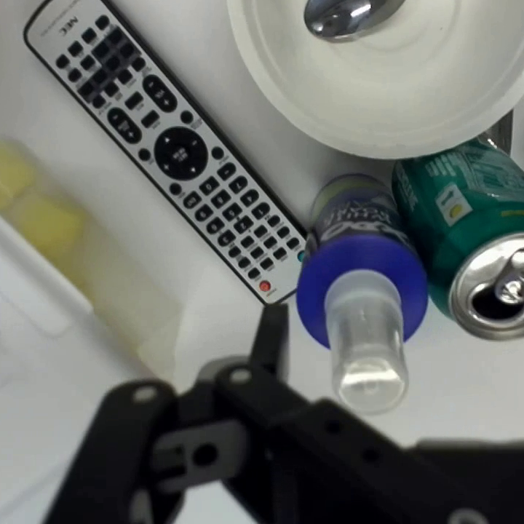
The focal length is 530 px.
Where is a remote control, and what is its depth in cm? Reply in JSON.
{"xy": [83, 41], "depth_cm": 27.7}
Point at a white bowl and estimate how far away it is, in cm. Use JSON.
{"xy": [394, 93], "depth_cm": 28.6}
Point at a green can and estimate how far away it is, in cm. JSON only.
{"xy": [490, 231], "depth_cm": 20.6}
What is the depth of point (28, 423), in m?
0.237
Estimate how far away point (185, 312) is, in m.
0.347
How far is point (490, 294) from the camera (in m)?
0.216
